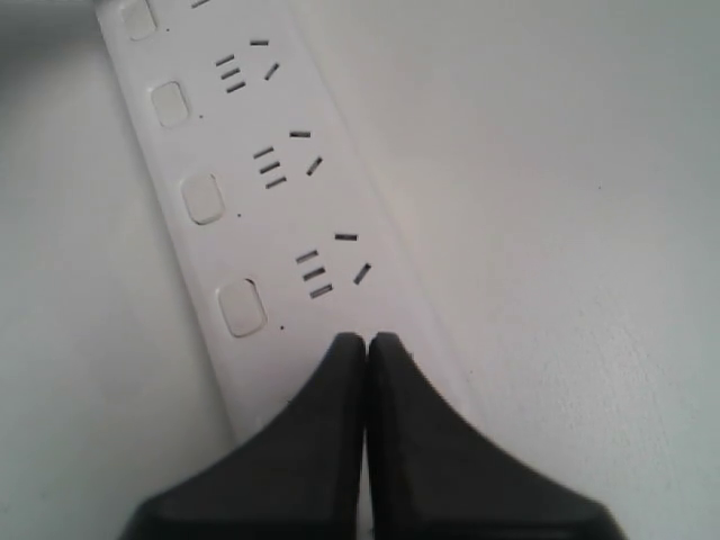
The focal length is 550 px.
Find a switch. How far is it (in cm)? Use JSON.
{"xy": [241, 306], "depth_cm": 18.0}
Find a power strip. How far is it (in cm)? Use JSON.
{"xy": [290, 253], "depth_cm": 18.3}
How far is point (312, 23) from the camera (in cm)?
24.1
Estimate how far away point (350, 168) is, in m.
0.19
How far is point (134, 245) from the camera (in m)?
0.22
